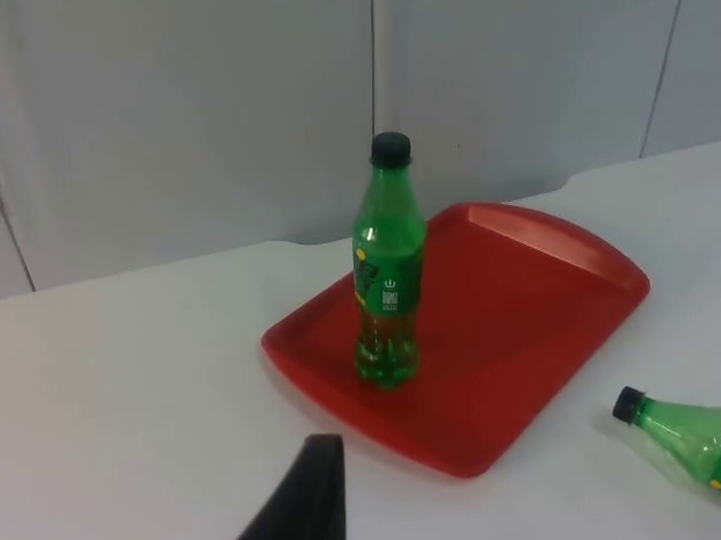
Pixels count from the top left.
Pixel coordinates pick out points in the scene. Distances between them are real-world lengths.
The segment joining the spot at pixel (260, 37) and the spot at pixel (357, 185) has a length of 8 inches.
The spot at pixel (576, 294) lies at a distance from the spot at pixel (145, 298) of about 18 inches.
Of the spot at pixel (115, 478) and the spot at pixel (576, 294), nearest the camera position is the spot at pixel (115, 478).
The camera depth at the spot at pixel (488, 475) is 23 inches.
